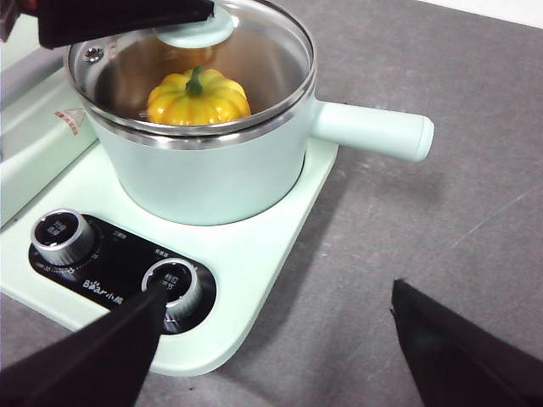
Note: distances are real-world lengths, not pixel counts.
> Distance of the spot at (170, 361) relative to the spot at (135, 91)? Roughly is fine. Spell it out.
one hundred ninety-seven millimetres
> What's the distance to the spot at (171, 182) from the camera position? Roughly is fine. Spell it out.
two hundred forty-one millimetres
> Compute the depth of the spot at (135, 91) in camera coordinates. Roughly is fine. Spell it out.
two hundred ninety-four millimetres
> What distance separates the spot at (334, 117) from the camera? Roughly is fine. Spell it out.
two hundred sixty-two millimetres
